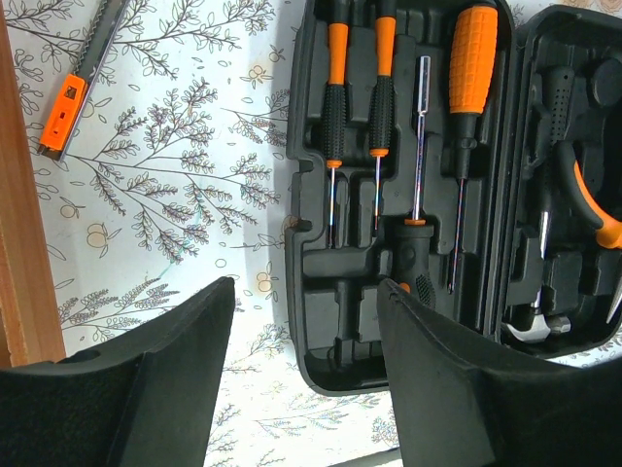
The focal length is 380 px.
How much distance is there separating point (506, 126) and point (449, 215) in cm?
6.9

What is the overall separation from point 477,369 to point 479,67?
0.731 ft

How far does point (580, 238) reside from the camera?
1.003 feet

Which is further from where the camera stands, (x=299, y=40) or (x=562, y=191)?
(x=562, y=191)

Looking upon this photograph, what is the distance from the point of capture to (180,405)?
9.1cm

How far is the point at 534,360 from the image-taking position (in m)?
0.071

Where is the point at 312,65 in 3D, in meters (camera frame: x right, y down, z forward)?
(0.000, -0.094, 0.204)

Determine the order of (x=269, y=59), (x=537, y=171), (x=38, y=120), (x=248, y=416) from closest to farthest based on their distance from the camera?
(x=38, y=120), (x=269, y=59), (x=248, y=416), (x=537, y=171)

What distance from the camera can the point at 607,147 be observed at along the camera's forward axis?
0.999ft

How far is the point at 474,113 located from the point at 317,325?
16.6 centimetres

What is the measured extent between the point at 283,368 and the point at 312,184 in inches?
5.09

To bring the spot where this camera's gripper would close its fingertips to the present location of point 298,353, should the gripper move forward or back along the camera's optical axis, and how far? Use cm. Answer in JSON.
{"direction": "forward", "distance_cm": 7.3}

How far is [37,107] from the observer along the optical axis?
18.8 centimetres

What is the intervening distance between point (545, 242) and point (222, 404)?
26.4 centimetres

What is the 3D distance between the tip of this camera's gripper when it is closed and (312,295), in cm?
7.8

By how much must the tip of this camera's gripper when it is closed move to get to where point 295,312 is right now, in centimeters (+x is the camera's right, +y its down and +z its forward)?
(-0.6, 2.4, 7.0)

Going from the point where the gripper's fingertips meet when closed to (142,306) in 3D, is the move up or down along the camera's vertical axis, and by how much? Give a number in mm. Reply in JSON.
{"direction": "down", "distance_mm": 21}

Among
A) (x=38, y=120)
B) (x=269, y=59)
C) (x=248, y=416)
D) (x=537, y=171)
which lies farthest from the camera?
(x=537, y=171)

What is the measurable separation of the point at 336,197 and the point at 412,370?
0.136 metres

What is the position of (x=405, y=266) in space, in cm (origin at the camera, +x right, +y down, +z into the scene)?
(5.9, 1.7, 24.2)

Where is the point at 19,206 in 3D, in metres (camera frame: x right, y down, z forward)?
(-0.134, -0.015, 0.170)

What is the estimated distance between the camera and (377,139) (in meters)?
0.224

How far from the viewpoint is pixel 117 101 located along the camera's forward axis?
0.199m

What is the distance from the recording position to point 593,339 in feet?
1.031

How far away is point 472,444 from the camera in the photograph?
6.6cm

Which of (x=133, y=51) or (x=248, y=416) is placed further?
(x=248, y=416)

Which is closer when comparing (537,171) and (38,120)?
(38,120)
